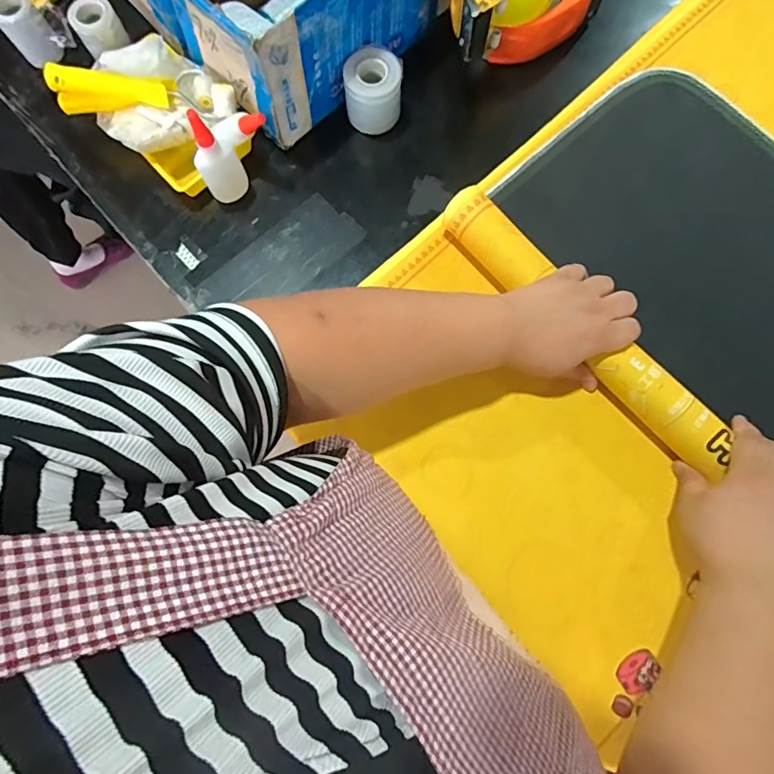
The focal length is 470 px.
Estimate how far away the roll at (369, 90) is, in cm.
58.0
